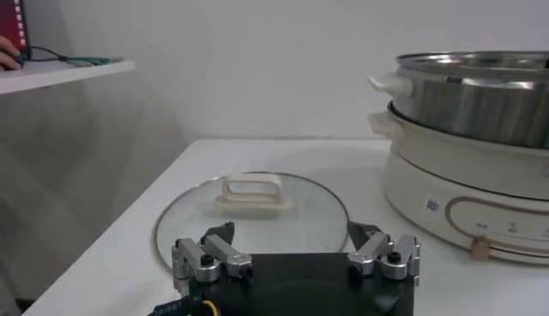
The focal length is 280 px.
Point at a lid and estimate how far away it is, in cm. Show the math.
Pixel: (286, 213)
Endpoints: (157, 224), (344, 207)
Size in pixels = √((344 − 157)² + (224 − 207)²) = 188 px
Physical size ≈ 28.5 cm
Distance = focal length × physical size / size in pixels = 280 × 28.5 / 188 = 42.4 cm
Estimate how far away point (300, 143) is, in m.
0.707
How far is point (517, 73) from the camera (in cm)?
25.8
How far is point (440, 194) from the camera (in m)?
0.344
